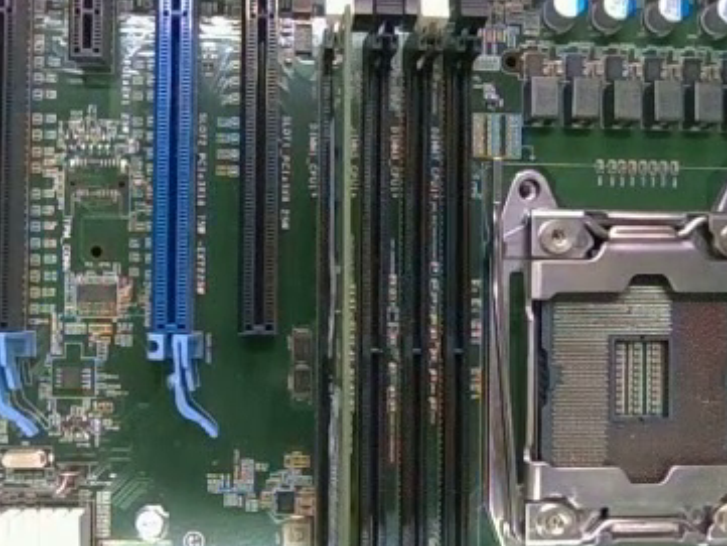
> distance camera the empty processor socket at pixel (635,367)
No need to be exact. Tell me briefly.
About 203 mm.
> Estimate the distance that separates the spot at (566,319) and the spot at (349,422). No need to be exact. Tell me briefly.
Around 60 mm.
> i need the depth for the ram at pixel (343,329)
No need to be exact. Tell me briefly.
That's 196 mm.
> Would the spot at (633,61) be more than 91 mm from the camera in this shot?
yep
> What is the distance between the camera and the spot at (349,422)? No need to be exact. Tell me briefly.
Somewhere near 195 mm.
